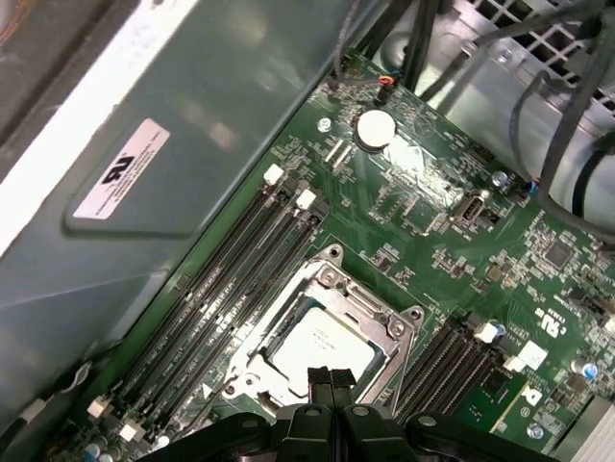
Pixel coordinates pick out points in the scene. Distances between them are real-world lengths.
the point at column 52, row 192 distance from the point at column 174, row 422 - 7.2 in
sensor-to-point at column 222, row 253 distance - 8.1 in
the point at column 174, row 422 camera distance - 8.1 in
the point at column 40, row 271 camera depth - 3.8 in
